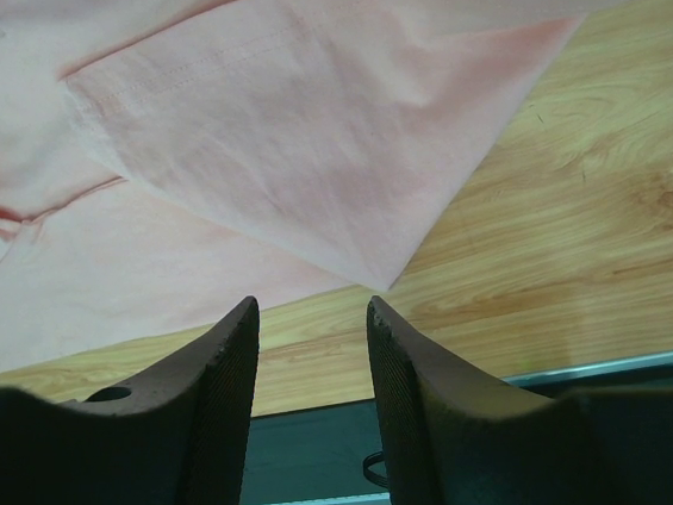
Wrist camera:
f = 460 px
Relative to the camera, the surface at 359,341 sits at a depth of 316 mm.
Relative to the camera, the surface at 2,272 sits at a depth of 302 mm.
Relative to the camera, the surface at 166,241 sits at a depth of 279 mm.
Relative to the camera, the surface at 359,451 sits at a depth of 382 mm.
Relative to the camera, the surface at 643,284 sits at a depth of 273 mm.
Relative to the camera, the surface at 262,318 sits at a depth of 310 mm.
